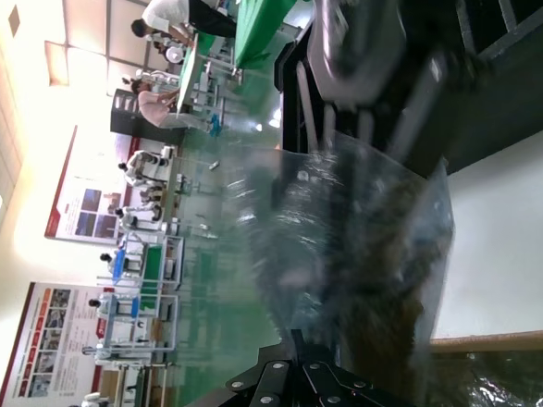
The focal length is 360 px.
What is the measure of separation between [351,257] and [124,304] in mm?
5861

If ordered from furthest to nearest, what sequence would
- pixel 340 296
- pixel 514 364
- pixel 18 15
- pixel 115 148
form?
pixel 115 148 → pixel 18 15 → pixel 514 364 → pixel 340 296

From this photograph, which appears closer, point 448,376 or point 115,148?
point 448,376

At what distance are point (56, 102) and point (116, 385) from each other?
18.593 feet

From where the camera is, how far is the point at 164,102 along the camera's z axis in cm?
556.8

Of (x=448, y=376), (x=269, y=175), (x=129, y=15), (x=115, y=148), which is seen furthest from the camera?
(x=115, y=148)

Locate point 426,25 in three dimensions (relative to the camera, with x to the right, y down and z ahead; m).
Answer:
(0.071, -0.081, 0.164)

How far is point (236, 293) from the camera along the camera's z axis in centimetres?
355.7

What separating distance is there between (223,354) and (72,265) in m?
4.572

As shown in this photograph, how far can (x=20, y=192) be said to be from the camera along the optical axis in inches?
271.90

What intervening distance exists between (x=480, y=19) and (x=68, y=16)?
8196mm

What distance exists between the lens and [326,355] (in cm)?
14.5

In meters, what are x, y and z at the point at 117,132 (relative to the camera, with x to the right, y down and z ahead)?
(-3.223, -1.487, 7.676)

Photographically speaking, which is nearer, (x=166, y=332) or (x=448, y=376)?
(x=448, y=376)

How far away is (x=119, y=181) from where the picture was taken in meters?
7.513

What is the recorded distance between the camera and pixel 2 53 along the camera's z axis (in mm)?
5812

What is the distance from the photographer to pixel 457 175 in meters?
0.483

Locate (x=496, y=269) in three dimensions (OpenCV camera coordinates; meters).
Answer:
(0.255, 0.075, 0.403)

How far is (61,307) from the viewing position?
6366 mm

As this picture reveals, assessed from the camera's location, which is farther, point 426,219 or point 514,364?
point 514,364

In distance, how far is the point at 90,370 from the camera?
6.172 meters

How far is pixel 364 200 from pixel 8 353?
7.630 meters

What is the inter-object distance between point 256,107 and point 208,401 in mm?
4121
